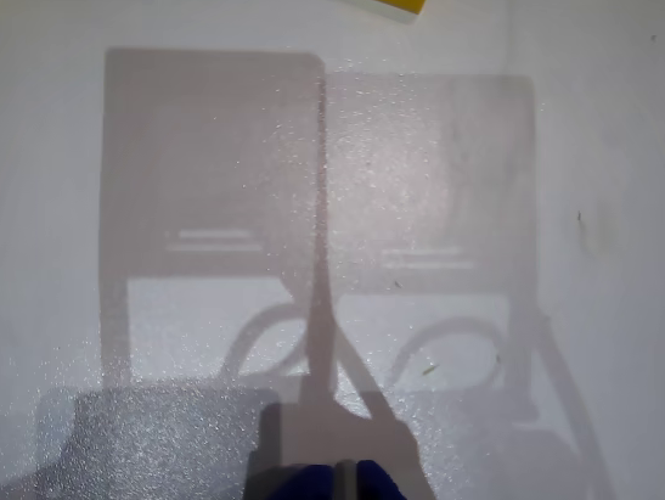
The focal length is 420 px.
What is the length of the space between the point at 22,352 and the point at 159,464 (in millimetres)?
33

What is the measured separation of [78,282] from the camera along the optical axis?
81 mm

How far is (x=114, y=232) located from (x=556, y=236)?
89mm

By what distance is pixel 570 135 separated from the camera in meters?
0.090

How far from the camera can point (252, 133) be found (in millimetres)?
85

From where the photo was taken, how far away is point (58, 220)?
0.268 ft

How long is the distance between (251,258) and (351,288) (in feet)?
0.069

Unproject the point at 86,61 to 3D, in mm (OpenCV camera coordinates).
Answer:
(-49, -37, 84)

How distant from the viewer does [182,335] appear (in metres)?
0.081

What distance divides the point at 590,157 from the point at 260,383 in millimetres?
83

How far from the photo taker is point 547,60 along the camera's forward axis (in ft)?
0.298

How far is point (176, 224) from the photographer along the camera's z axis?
0.083m

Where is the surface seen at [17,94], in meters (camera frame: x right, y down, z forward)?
(-0.062, -0.030, 0.083)

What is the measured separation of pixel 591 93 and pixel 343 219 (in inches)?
2.38

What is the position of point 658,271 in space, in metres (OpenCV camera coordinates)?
(0.069, 0.005, 0.089)

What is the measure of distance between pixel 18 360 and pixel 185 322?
3.1 cm

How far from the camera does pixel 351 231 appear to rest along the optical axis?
85 millimetres

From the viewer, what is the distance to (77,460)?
78 millimetres
